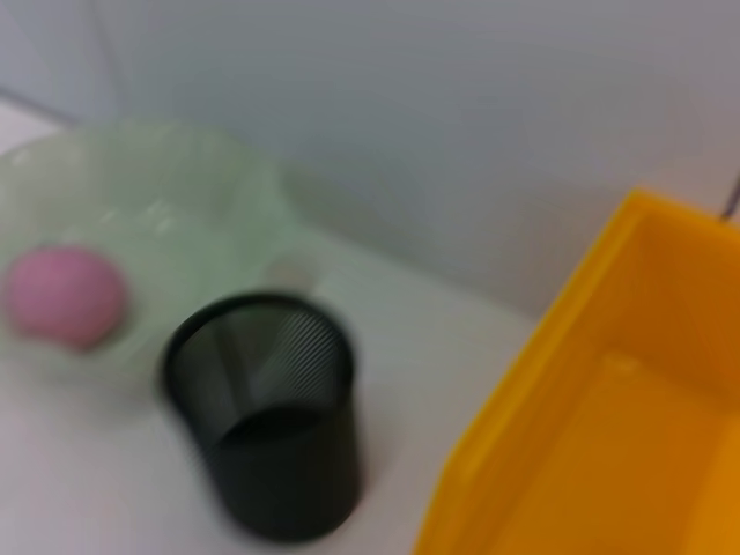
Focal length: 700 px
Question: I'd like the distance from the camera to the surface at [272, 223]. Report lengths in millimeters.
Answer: I'd say 461 mm.

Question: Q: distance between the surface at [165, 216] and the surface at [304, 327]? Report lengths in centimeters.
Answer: Best guess: 21.2 cm.

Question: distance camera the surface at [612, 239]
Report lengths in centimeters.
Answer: Its depth is about 32.3 cm.

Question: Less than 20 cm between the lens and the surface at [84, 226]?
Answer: no

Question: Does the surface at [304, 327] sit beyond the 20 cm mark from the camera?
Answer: yes

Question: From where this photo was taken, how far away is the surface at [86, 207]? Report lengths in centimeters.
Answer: The depth is 48.6 cm.

